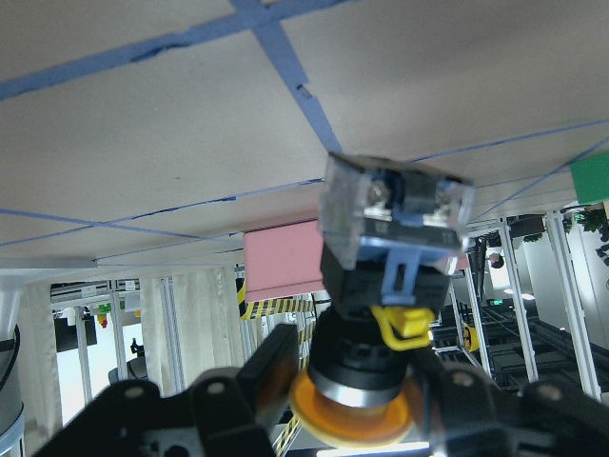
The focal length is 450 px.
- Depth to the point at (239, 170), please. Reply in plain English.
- Seen from the camera, the point at (239, 170) lies at a depth of 315 millimeters.
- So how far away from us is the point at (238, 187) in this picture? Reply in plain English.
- In camera coordinates, the point at (238, 187) has a depth of 366 millimeters.
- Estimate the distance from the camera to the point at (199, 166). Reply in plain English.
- In this image, the depth of the point at (199, 166) is roughly 289 millimeters.
